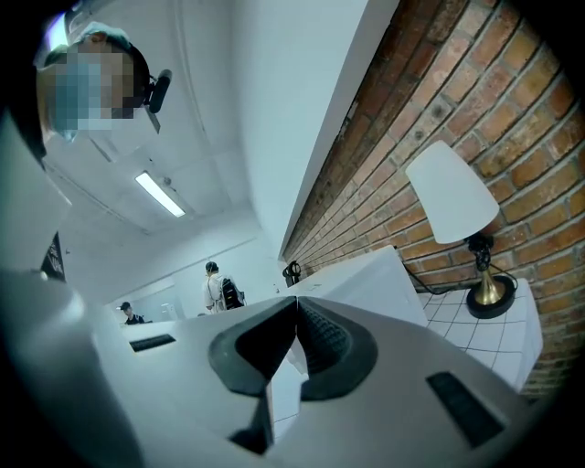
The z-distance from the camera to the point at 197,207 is 2.66 meters.
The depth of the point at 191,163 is 1.74 meters.
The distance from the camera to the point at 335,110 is 0.35 meters.
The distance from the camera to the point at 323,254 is 1.12 meters.
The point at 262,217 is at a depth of 2.35 meters.
